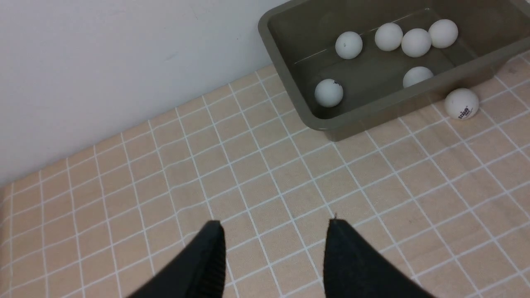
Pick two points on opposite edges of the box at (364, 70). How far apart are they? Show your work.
Real size ≈ 28.3 cm
Endpoints: (276, 70), (497, 70)
Size in the image = 497 - 276 = 221 px
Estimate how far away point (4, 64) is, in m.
0.46
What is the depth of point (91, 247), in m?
0.52
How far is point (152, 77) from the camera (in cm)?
56.0
